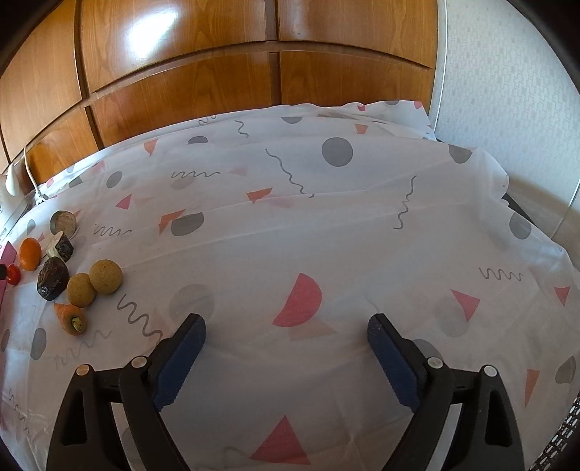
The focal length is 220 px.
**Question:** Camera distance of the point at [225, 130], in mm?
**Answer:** 258

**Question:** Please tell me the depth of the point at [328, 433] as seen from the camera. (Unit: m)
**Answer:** 0.072

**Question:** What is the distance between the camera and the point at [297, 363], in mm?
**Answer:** 97

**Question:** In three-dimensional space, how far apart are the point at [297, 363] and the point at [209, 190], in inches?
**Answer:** 7.0

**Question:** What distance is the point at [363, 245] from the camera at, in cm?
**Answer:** 14.7

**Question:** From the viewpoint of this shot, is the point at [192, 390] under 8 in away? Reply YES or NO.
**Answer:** YES

